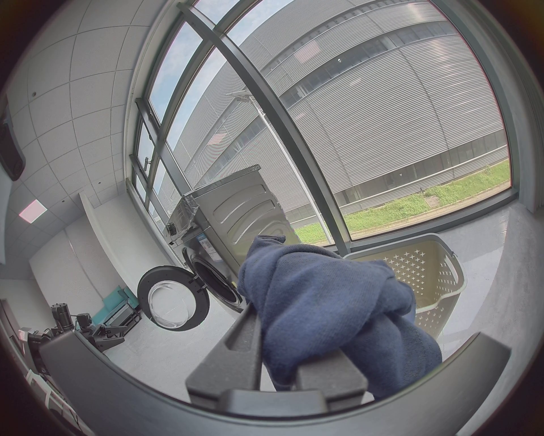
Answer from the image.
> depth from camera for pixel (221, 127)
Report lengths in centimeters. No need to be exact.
roughly 109 cm
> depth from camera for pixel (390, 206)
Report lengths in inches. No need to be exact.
roughly 31 in
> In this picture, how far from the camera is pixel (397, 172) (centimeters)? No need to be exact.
roughly 68 cm
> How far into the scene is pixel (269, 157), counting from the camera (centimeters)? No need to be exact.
roughly 102 cm
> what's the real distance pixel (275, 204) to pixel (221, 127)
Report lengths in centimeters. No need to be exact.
roughly 92 cm
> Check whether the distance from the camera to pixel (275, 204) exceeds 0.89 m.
no
